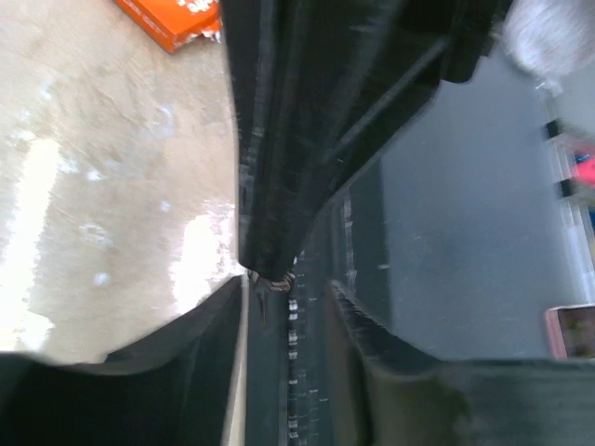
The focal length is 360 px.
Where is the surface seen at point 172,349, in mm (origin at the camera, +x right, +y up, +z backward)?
(-28, -27, -77)

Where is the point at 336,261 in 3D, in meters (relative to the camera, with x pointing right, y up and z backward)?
(0.031, -0.034, -0.348)

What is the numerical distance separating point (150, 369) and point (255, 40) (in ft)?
0.213

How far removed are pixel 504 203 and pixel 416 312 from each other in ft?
0.837

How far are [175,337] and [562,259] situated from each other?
0.658 metres

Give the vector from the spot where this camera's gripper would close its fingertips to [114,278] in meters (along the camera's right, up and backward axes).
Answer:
(-0.126, -0.013, -0.108)

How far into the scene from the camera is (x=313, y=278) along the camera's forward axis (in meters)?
0.333

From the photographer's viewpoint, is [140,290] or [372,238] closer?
[140,290]

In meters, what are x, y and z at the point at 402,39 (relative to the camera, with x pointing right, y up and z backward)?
(0.025, 0.048, -0.093)

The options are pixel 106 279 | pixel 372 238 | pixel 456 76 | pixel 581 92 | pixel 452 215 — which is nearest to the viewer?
pixel 456 76

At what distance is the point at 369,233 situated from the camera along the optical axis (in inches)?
14.82

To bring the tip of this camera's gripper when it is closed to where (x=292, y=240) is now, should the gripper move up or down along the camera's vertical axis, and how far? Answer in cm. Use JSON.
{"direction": "up", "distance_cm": 2.1}

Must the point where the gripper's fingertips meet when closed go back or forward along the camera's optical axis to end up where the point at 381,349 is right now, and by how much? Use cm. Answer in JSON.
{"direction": "back", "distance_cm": 7.1}

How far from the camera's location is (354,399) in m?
0.066

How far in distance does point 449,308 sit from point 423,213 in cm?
11.2

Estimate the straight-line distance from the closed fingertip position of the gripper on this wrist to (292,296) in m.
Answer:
0.175

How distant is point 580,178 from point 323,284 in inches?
22.11

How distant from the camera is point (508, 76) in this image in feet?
2.081

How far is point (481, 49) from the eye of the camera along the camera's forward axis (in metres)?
0.097

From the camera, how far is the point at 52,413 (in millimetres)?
38

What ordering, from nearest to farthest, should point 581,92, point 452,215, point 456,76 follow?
point 456,76
point 452,215
point 581,92

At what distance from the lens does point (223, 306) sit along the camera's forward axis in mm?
108

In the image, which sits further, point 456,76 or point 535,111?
point 535,111

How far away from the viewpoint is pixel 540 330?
1.610 feet

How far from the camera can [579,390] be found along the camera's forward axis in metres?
0.032

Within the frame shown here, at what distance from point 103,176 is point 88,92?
0.070 meters

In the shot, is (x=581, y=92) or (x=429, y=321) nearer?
(x=429, y=321)
